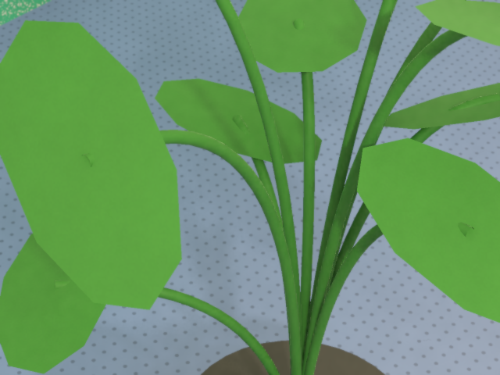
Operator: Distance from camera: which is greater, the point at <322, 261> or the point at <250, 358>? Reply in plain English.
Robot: Of the point at <322, 261> and the point at <250, 358>, the more remote from the camera is the point at <250, 358>.
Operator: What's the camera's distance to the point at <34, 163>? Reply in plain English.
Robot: Along the camera's viewing axis, the point at <34, 163> is 284 millimetres out.
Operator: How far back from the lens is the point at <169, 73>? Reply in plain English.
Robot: The depth at the point at <169, 73> is 831 millimetres.
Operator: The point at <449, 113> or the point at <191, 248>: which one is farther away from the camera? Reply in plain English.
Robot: Of the point at <449, 113> and the point at <191, 248>, the one sitting further away is the point at <191, 248>.
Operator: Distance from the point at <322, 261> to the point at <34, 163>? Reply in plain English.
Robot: The real-world distance between the point at <34, 163> and the point at <322, 261> is approximately 142 millimetres.
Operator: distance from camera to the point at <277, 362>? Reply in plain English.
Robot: Relative to the camera, the point at <277, 362> sits at a depth of 483 millimetres.
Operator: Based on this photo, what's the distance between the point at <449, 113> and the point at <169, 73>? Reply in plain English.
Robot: The direct distance between the point at <449, 113> and the point at <169, 73> works out to 492 millimetres.
